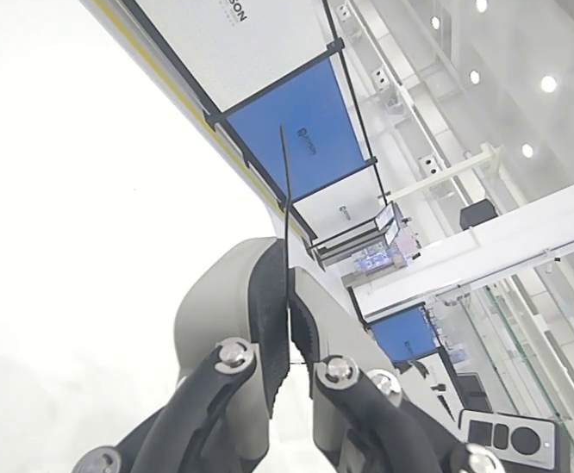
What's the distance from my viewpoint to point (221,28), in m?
about 2.237 m
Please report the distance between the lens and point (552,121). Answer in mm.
about 4055 mm
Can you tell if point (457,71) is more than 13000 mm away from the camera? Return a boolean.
false
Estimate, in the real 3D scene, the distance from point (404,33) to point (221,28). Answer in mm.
about 4348 mm
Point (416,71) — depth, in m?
about 5.579 m
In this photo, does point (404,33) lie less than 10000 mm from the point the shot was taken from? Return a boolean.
true
